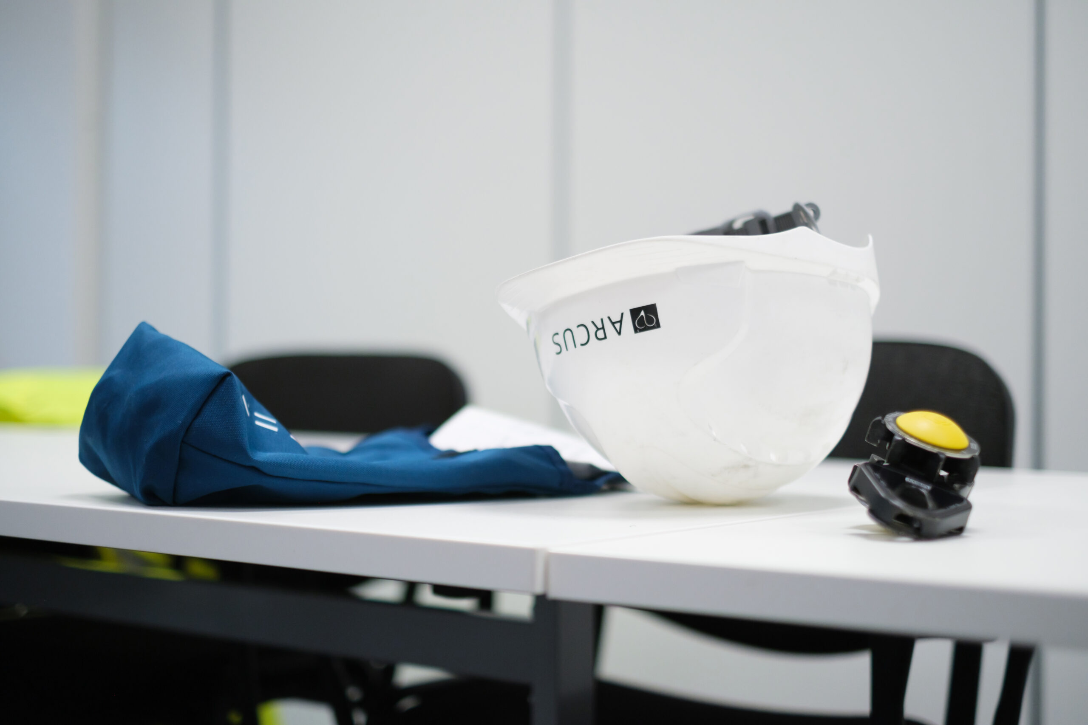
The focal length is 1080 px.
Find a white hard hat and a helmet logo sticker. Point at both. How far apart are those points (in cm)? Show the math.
White hard hat: at (706, 354), depth ~ 66.3 cm
Helmet logo sticker: at (601, 331), depth ~ 69.1 cm
Gap across the image ~ 6.5 cm
Depth gap = 69.1 - 66.3 = 2.8 cm
Straight-line distance = sqrt(gap across the image**2 + depth gap**2) = sqrt(6.5**2 + 2.8**2) = 7.1 cm
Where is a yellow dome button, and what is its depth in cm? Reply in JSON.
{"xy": [933, 430], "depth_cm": 63.3}
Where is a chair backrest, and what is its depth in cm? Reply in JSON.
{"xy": [352, 391], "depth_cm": 180.6}
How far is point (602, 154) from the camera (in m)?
2.546
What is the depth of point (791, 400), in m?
0.675
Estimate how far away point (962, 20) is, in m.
2.179
